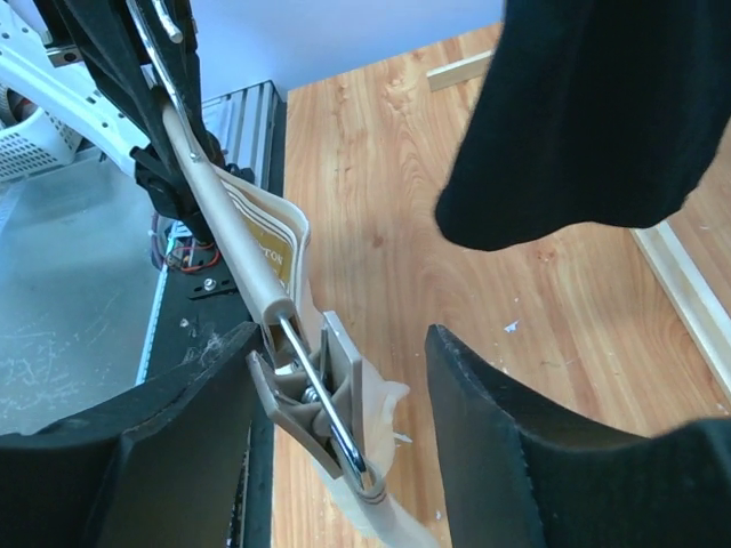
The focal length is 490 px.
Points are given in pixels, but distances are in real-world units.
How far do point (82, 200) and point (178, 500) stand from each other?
80.3 centimetres

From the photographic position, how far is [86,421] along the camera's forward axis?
7.5 centimetres

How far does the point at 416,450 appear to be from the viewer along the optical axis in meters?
0.396

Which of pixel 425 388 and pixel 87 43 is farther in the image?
pixel 425 388

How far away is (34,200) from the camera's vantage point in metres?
0.804

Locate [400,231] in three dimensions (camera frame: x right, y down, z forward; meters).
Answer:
(0.038, -0.046, 0.531)

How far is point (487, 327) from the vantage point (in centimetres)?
43.9

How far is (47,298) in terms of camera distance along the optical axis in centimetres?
65.0

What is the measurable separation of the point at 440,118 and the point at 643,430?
0.421 metres

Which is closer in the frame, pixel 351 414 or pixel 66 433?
pixel 66 433

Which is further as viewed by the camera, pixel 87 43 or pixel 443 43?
pixel 443 43

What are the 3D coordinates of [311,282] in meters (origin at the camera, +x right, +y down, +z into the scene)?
(-0.058, 0.009, 0.529)

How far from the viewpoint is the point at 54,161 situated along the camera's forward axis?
2.662ft

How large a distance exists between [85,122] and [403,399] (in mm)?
399

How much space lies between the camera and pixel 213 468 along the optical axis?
10.3 cm

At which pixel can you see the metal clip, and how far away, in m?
[323, 400], 0.131 m

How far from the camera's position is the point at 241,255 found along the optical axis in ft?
0.522

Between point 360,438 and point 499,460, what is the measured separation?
67mm
